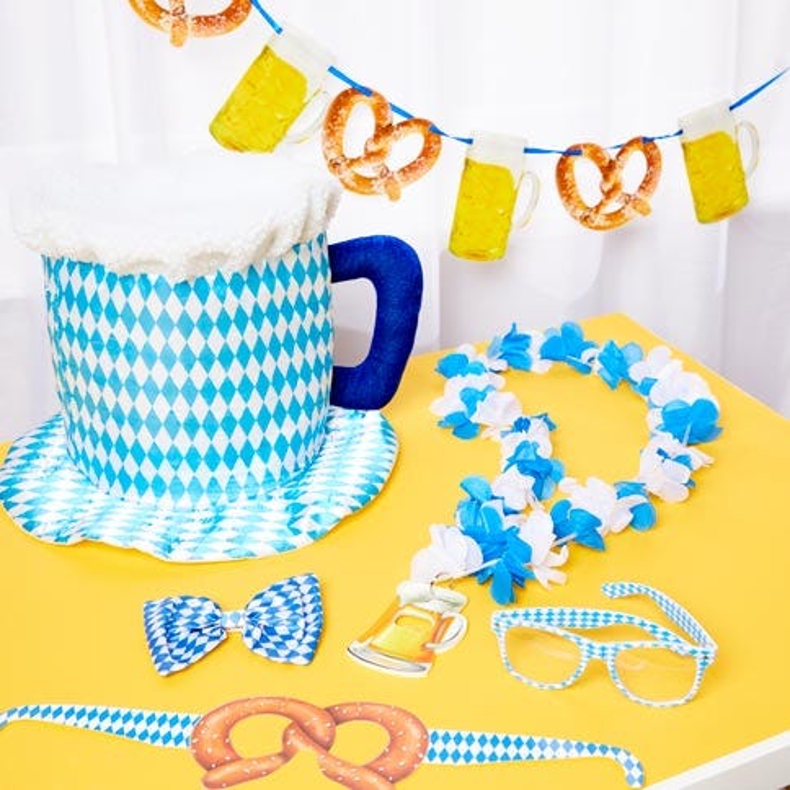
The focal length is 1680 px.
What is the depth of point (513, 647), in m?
1.217
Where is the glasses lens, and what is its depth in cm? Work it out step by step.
Location: (656, 673)
Endpoints: (616, 666), (692, 679)
Size in pixels = √((692 − 616)² + (679 − 666)²) = 77 px
Physical size ≈ 5.5 cm
Depth = focal length × physical size / size in pixels = 1680 × 5.5 / 77 = 120.0 cm
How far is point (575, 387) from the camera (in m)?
1.588
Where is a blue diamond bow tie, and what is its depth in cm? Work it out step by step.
Location: (257, 622)
Endpoints: (146, 635), (322, 614)
Size in pixels = √((322 − 146)² + (635 − 614)²) = 177 px
Physical size ≈ 12.9 cm
Depth = focal length × physical size / size in pixels = 1680 × 12.9 / 177 = 122.4 cm
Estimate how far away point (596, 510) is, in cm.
132.7
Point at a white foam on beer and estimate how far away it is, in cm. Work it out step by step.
Location: (177, 213)
Endpoints: (13, 219), (337, 203)
Size in pixels = √((337 − 13)² + (219 − 203)²) = 324 px
Physical size ≈ 24.6 cm
Depth = focal length × physical size / size in pixels = 1680 × 24.6 / 324 = 127.6 cm
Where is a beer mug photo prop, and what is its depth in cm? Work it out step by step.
Location: (492, 196)
Endpoints: (475, 260), (506, 136)
Size in pixels = √((506 − 475)² + (260 − 136)²) = 128 px
Physical size ≈ 12.2 cm
Depth = focal length × physical size / size in pixels = 1680 × 12.2 / 128 = 160.1 cm
